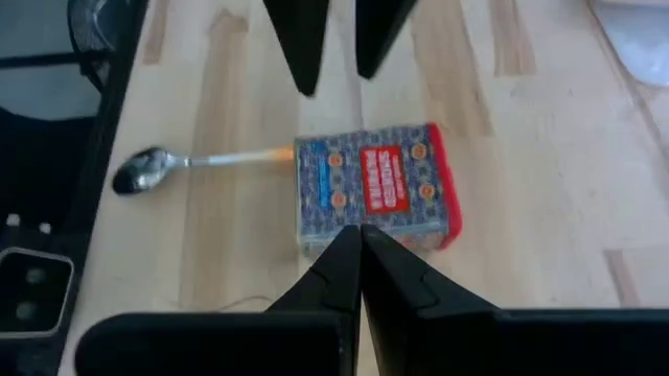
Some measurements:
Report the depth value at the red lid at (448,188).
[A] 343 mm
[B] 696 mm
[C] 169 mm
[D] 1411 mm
C
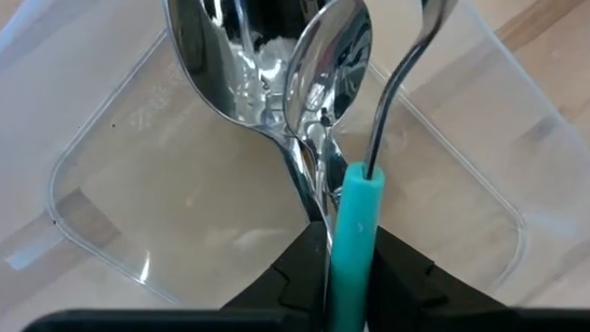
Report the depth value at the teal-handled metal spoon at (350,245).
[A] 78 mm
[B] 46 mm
A
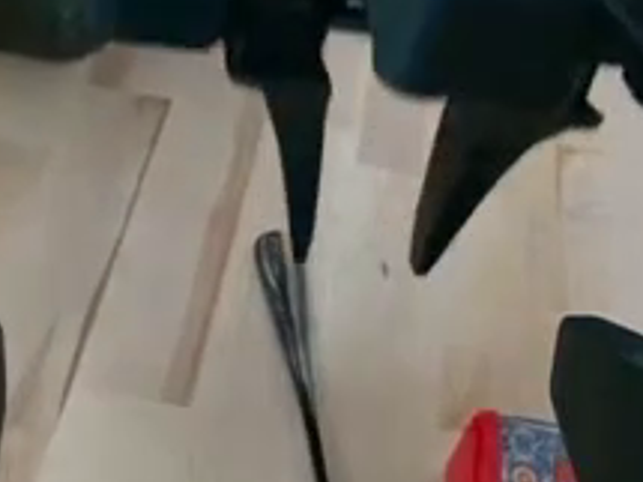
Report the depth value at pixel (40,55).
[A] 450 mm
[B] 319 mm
A
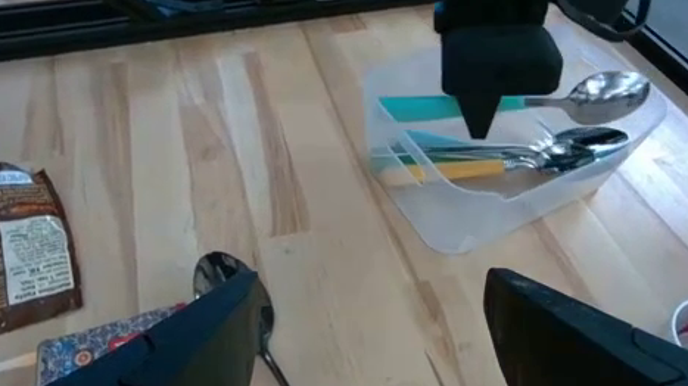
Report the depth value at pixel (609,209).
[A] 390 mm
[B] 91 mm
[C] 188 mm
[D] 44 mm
A
